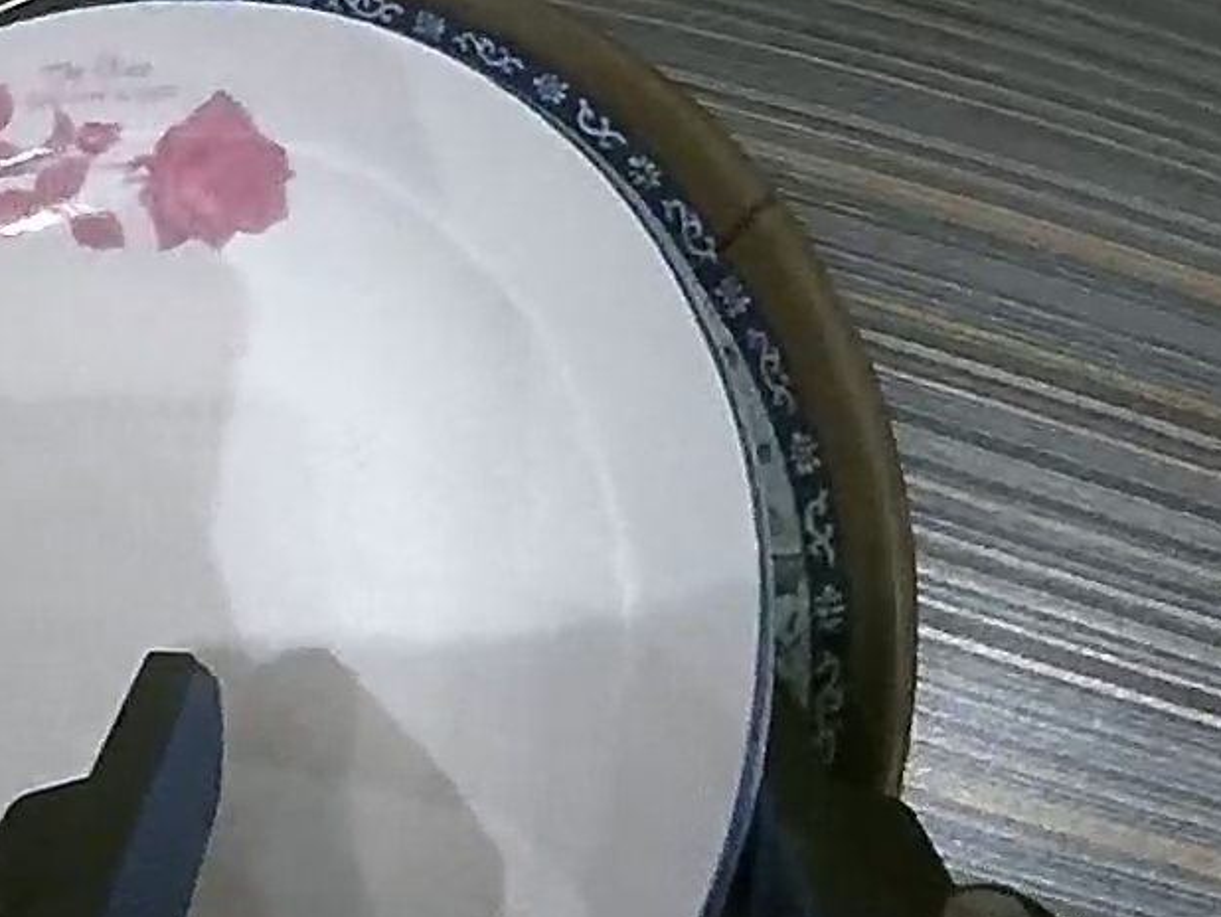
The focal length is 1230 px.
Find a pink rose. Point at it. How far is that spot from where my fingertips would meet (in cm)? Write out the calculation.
Where the fingertips would meet: pixel (468, 706), depth ≈ 12.9 cm
Pink rose: pixel (218, 178), depth ≈ 13.9 cm
Ahead = object depth − fingertip depth = 13.9 − 12.9 = 1.0 cm
Right of the fingertips ≈ -2.9 cm
Down from the fingertips ≈ -5.9 cm
Straight-line distance = √(ahead² + right² + down²) = √(1.0² + (-2.9)² + (-5.9)²) = 6.6 cm
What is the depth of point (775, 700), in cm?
10.9
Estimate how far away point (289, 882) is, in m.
0.11
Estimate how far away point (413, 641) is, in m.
0.12
